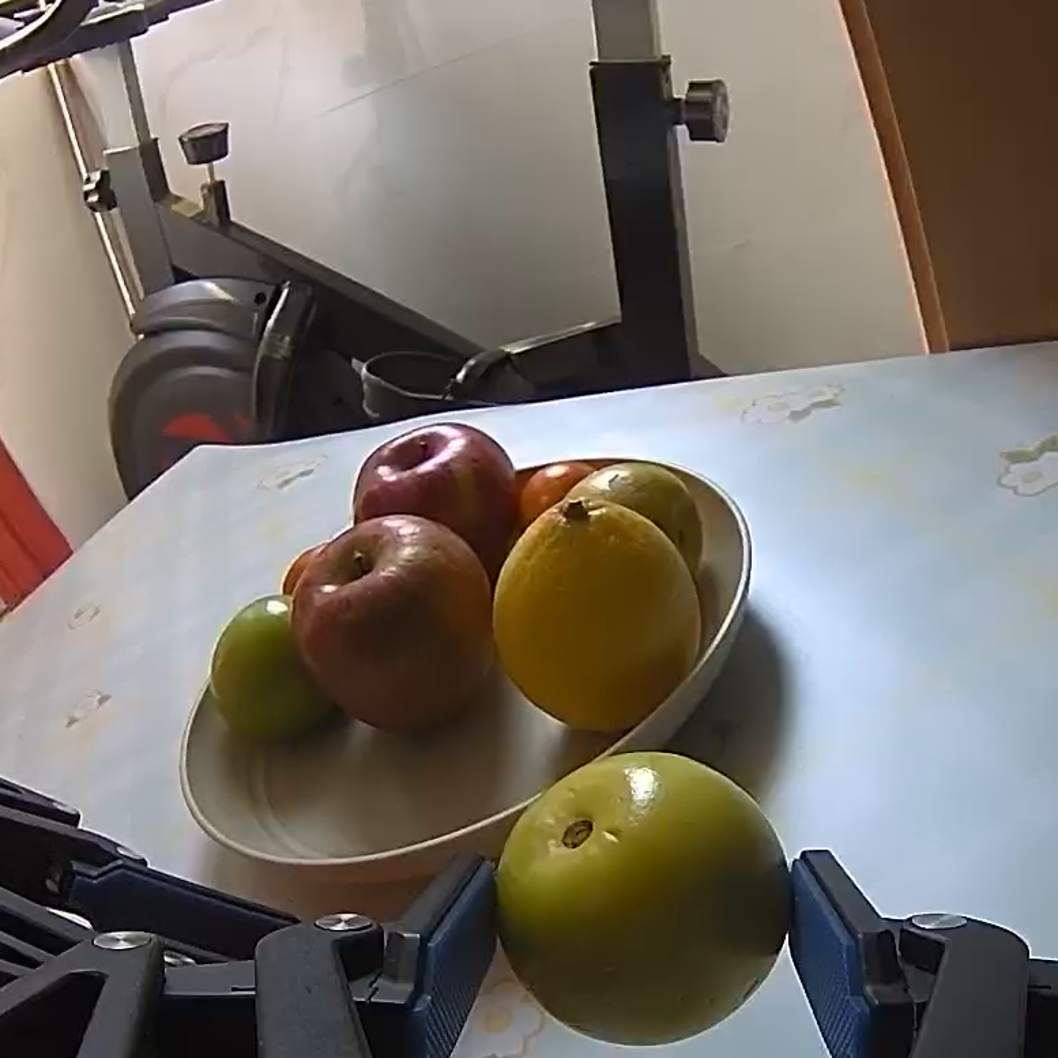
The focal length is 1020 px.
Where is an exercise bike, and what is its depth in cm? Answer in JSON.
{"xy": [648, 210], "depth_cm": 79.0}
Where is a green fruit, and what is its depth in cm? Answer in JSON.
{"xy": [643, 900], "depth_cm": 12.7}
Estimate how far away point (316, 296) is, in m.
0.956
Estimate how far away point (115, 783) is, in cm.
36.1
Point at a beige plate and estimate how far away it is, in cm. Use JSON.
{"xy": [364, 819], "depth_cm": 29.0}
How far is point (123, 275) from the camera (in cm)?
126.9
